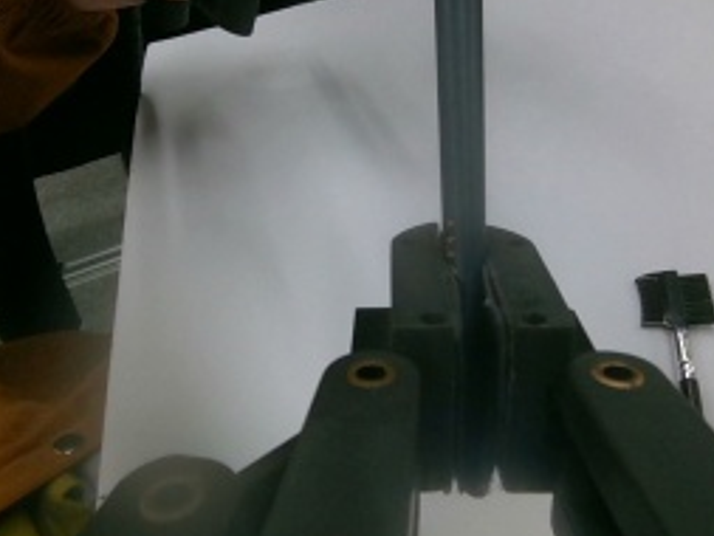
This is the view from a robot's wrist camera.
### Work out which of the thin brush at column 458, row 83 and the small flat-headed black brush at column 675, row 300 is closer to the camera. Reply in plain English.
Of the two, the thin brush at column 458, row 83 and the small flat-headed black brush at column 675, row 300, the one nearest the camera is the thin brush.

